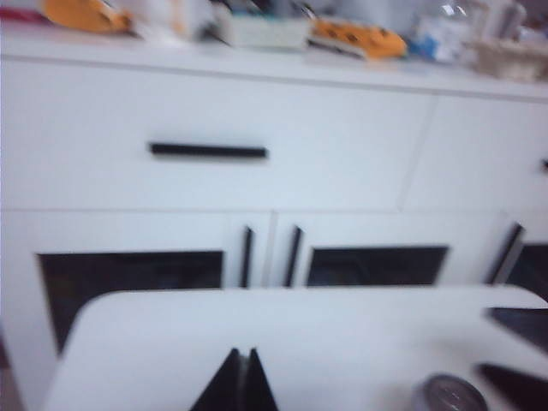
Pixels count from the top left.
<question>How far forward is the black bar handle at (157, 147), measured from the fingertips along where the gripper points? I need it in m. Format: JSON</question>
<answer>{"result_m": 0.391}</answer>
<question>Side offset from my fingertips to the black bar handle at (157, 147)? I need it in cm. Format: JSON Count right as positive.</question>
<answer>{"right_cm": -14.8}</answer>
